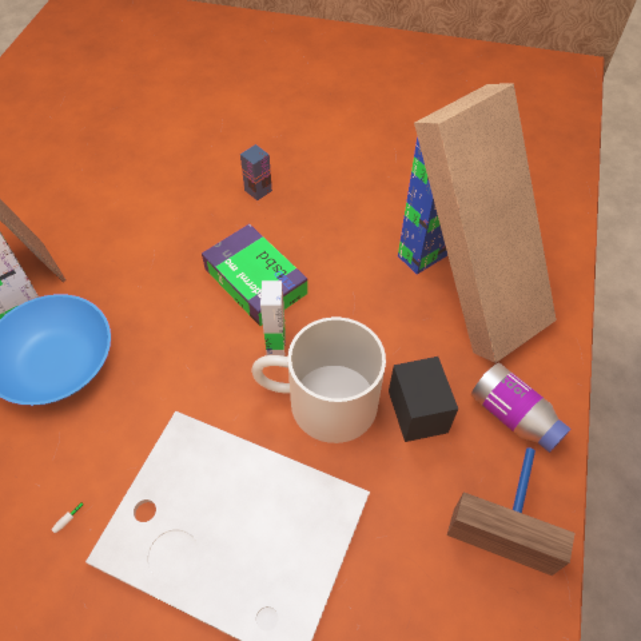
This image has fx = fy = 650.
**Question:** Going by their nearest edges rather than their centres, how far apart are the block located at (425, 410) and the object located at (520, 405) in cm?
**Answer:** 2.9 centimetres

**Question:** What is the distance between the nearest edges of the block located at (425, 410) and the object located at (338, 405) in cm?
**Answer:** 1.3 centimetres

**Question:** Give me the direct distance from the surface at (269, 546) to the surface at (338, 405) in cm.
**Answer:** 14.0 centimetres

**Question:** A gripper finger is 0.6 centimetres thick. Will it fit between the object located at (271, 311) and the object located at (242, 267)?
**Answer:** Yes

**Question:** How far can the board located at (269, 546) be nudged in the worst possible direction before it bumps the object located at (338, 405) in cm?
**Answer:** 3.1 centimetres

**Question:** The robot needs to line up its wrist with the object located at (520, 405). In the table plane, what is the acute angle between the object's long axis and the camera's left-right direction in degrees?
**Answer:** 47°

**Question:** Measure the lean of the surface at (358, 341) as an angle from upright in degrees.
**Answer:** 0°

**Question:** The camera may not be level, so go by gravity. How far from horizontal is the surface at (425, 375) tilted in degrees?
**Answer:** 0°

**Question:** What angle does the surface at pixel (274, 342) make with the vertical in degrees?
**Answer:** 0°

